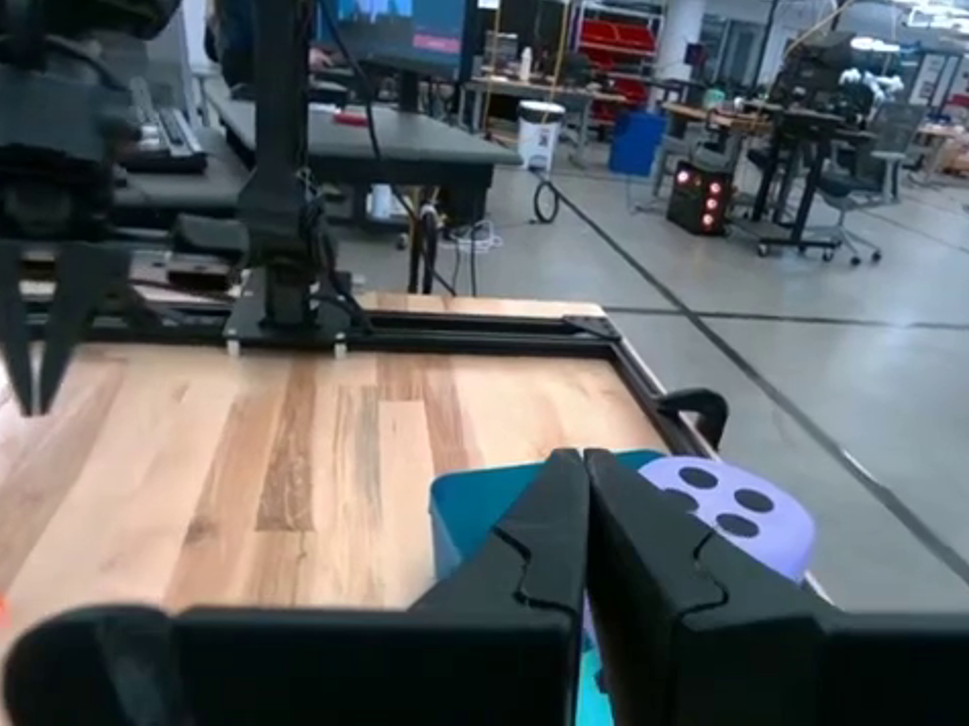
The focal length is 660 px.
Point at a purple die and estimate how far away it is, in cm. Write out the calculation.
Pixel: (755, 514)
Edges: (664, 459), (810, 550)
Span in pixels = √((810 - 664)² + (550 - 459)²) = 172 px
Actual span ≈ 7.4 cm
Depth = focal length · actual span / span in pixels = 660 · 7.4 / 172 = 28.4 cm
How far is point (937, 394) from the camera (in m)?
2.929
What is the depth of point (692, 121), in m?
5.163
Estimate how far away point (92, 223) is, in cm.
31.6
